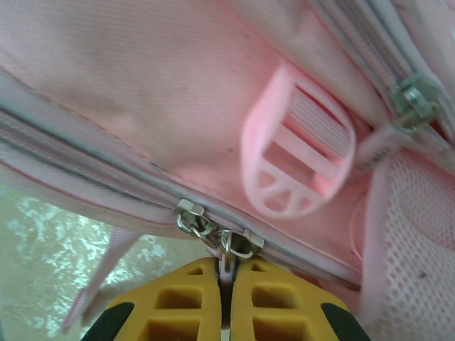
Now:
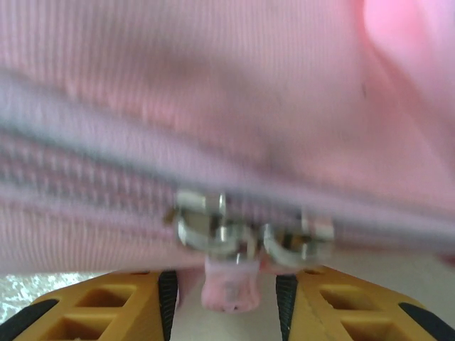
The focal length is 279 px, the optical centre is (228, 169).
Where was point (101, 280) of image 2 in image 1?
on the gripper
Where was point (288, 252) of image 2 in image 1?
moved
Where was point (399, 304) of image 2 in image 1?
on the gripper
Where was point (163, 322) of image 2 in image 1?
on the gripper
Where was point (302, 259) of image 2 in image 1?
moved
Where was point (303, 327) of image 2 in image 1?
on the gripper
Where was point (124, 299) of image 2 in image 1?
on the gripper
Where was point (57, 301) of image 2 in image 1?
on the gripper
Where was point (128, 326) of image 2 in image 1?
on the gripper
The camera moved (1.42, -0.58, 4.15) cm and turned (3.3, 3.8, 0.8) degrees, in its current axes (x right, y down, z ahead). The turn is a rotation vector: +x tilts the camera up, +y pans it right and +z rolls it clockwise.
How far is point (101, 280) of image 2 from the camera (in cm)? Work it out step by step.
Match in image 1: it moves with the camera, so can't triangulate
Depth ≈ 7.3 cm
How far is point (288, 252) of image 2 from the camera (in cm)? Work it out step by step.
Match in image 1: it moved, so can't triangulate
Depth ≈ 6.5 cm
